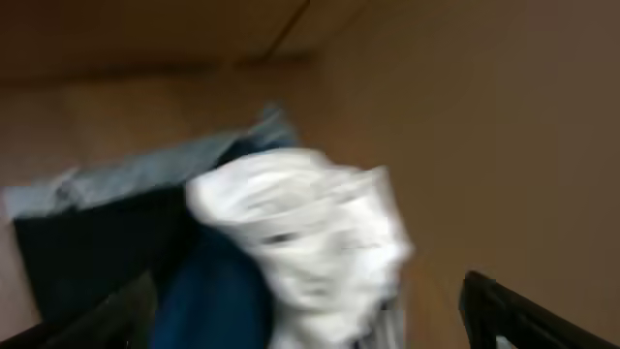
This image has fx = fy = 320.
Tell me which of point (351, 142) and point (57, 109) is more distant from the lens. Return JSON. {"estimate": "point (351, 142)"}
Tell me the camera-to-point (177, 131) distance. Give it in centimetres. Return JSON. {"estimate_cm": 31.6}
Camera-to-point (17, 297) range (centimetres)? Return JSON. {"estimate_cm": 21.2}
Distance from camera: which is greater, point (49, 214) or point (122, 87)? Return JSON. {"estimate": "point (122, 87)"}
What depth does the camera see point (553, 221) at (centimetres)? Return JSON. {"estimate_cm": 37.9}
